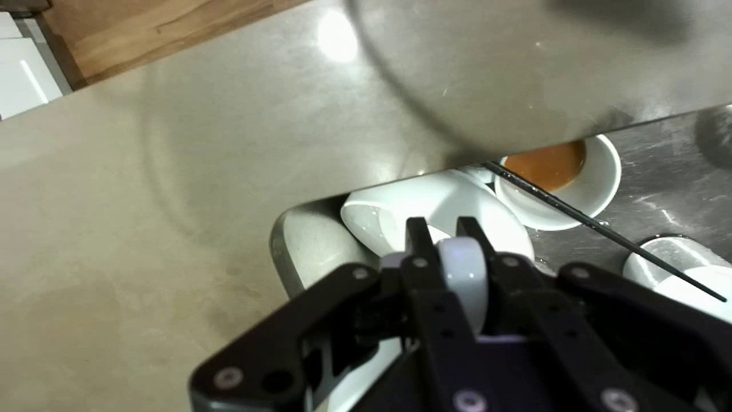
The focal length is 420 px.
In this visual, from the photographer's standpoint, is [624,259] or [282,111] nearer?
[282,111]

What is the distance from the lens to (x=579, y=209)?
1.089 ft

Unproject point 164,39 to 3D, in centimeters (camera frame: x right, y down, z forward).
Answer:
(-57.2, -47.1, 118.1)

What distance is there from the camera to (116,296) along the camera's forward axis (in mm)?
293

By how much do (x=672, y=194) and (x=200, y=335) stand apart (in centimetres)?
40.8

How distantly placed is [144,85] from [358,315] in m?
0.18

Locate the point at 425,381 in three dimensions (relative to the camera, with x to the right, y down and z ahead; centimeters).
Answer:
(1.1, 3.5, 8.3)

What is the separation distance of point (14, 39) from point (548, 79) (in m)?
1.43

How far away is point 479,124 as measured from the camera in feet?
0.64

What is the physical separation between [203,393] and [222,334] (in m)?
0.22

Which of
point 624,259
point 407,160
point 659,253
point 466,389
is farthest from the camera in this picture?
point 624,259

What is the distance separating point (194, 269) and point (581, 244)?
1.136ft

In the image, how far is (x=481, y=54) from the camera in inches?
7.21

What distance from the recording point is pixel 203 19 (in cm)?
113.5

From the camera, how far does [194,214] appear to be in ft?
0.82

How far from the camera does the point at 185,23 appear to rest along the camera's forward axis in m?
1.15

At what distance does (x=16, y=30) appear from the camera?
3.703 feet

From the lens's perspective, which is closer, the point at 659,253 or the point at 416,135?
the point at 416,135

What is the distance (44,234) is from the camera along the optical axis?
0.28 m

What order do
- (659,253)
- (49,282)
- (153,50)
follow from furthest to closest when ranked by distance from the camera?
(153,50) → (659,253) → (49,282)

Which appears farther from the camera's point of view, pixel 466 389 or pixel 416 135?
pixel 416 135

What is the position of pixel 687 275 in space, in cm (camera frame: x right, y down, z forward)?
(24.9, 5.4, 32.8)

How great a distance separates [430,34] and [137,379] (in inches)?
12.83
